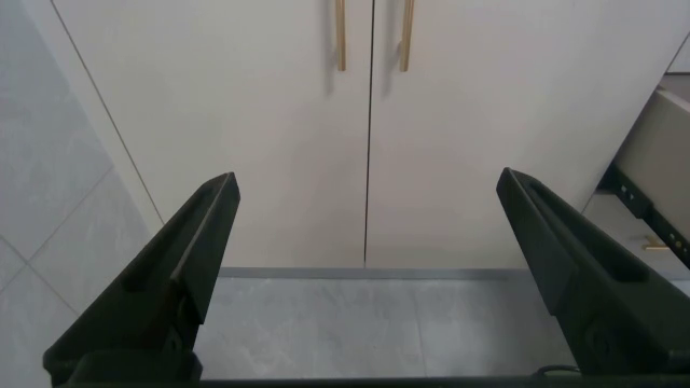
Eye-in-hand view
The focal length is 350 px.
**Point to any cupboard doors.**
(370, 109)

**Depth of the spot at (337, 59) from the viewer, in m?**
about 0.444 meters

**Give me the depth of the spot at (518, 365). Use m.**
about 0.698 meters

